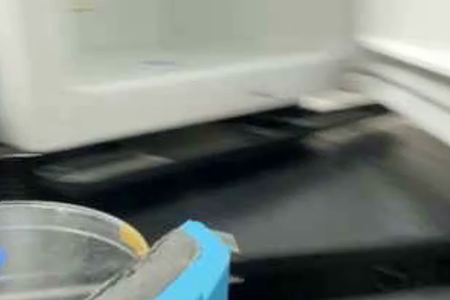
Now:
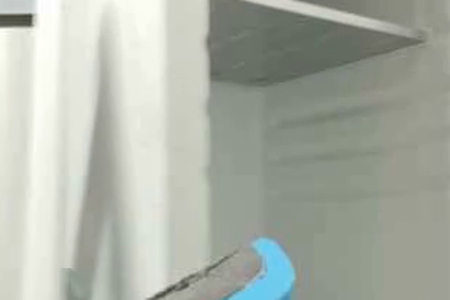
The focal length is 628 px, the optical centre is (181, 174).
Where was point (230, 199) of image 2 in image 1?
out of view
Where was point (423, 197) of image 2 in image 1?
out of view
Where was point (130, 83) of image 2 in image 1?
out of view
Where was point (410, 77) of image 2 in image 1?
out of view
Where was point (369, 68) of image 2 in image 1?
out of view
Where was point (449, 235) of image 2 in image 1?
out of view
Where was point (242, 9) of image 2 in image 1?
out of view
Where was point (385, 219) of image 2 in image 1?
out of view
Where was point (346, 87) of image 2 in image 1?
out of view
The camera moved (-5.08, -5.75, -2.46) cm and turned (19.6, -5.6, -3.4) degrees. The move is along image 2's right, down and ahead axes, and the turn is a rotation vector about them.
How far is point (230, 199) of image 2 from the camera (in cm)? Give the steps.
Match in image 1: out of view, so can't triangulate
Depth: about 76.5 cm
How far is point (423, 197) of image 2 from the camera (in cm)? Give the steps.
Match in image 1: out of view, so can't triangulate
Depth: about 59.2 cm
